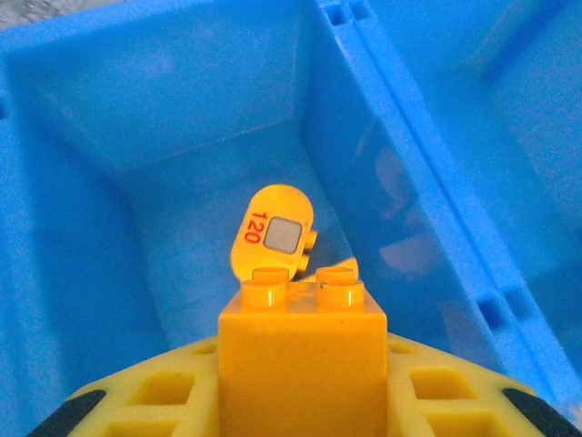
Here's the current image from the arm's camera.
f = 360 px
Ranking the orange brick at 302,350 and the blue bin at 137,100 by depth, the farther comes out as the blue bin.
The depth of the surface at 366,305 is seven centimetres.
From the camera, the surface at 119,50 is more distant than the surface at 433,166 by two centimetres.
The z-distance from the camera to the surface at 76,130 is eighteen centimetres.
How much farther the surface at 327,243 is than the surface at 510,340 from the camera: twelve centimetres.
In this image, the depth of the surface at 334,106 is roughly eighteen centimetres.
